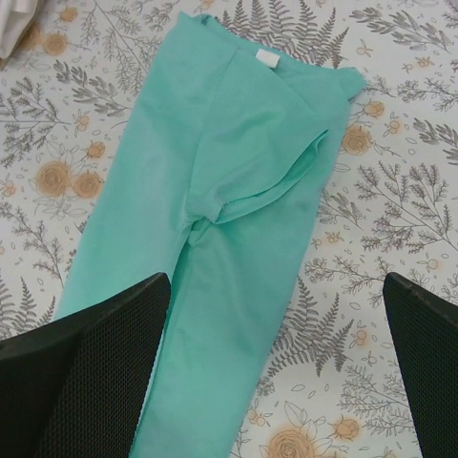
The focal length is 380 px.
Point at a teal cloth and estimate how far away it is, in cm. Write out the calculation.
Position in the image: (222, 166)
Edge pixels: (96, 208), (294, 282)
Span in the image = sqrt((294 - 96)**2 + (282 - 208)**2) = 211 px
Physical span ~ 21.6 cm
Depth = focal length * physical span / span in the image = 380 * 21.6 / 211 = 38.9 cm
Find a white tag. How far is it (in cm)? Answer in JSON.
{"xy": [271, 59], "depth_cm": 38.9}
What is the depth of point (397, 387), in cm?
33.5
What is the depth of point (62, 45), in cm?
42.4
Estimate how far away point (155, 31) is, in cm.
41.4
